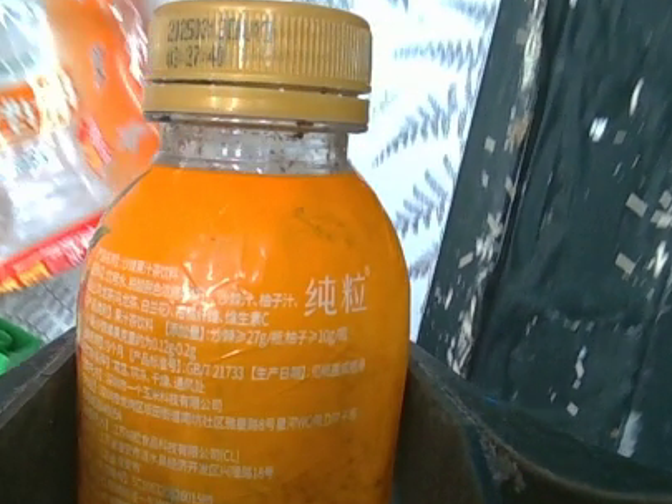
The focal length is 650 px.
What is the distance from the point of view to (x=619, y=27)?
26.9 centimetres

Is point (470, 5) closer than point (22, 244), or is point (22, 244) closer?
point (22, 244)

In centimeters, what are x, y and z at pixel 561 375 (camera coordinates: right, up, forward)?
(9.2, -5.1, 28.2)

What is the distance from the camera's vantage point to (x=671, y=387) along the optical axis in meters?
0.277

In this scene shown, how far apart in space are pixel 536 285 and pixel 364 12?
132mm

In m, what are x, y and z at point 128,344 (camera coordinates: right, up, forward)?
(-0.032, -0.014, 0.098)

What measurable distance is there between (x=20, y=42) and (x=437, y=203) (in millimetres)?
172

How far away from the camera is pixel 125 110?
0.217 metres

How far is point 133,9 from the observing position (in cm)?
21.9

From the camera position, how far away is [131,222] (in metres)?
0.102

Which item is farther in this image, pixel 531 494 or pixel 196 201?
pixel 196 201

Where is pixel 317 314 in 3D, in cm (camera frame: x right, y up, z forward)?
(-0.3, -0.9, 9.8)

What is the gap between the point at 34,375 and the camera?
0.104m

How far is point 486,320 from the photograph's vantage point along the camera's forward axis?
28.5cm

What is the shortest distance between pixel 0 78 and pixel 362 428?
0.196 meters

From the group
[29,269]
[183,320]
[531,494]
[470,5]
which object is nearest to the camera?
[531,494]

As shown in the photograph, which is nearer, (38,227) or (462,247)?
(38,227)

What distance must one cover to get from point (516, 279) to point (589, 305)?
0.099 feet

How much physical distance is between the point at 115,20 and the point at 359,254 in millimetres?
159

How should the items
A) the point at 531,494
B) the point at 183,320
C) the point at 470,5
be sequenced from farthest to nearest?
the point at 470,5 → the point at 183,320 → the point at 531,494

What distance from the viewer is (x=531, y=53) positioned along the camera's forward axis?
27.4cm

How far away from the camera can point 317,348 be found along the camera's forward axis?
3.85 inches
